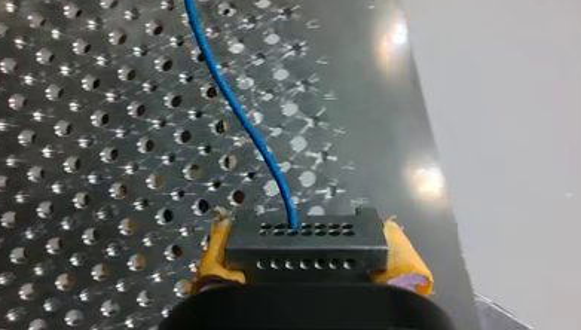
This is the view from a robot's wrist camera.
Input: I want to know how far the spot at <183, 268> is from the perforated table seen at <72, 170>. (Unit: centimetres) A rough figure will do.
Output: 8 cm
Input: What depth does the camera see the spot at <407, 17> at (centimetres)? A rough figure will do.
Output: 25 cm
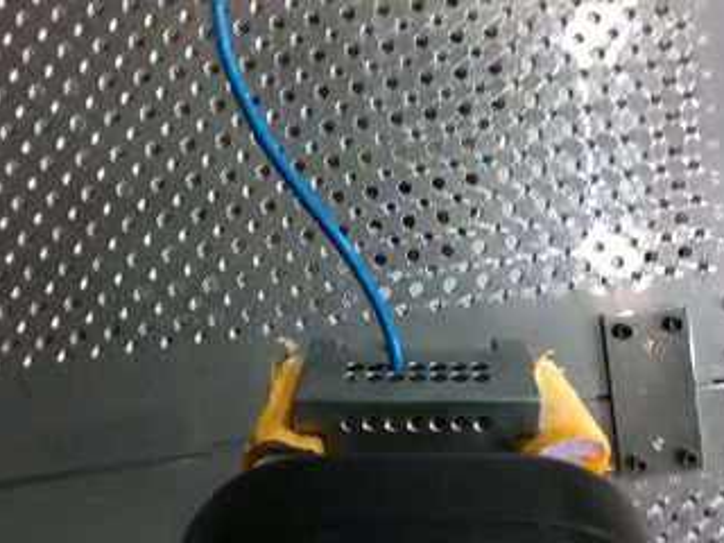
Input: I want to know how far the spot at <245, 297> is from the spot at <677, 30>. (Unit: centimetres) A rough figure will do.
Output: 30 cm
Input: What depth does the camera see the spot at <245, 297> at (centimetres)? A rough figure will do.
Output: 41 cm
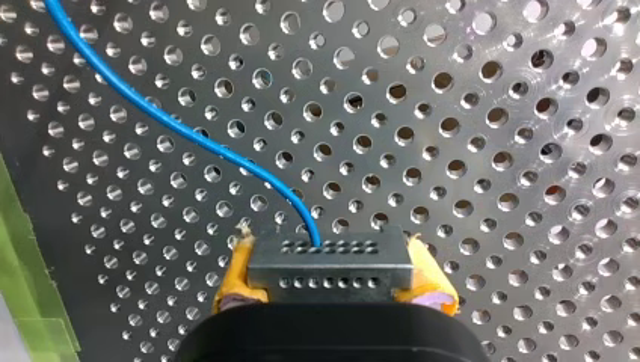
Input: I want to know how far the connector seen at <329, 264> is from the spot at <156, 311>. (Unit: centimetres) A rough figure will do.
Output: 20 cm
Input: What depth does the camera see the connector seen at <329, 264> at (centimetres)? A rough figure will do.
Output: 11 cm
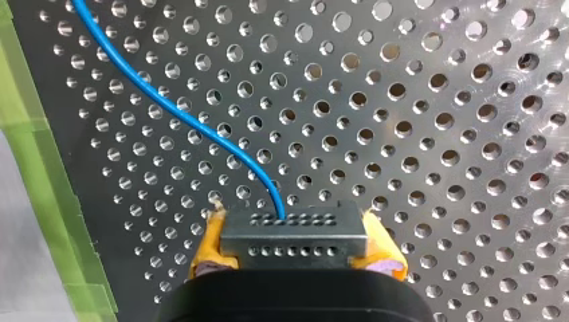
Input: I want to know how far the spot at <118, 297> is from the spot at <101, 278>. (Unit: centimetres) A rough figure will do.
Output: 2 cm
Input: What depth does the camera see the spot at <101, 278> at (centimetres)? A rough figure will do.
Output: 30 cm
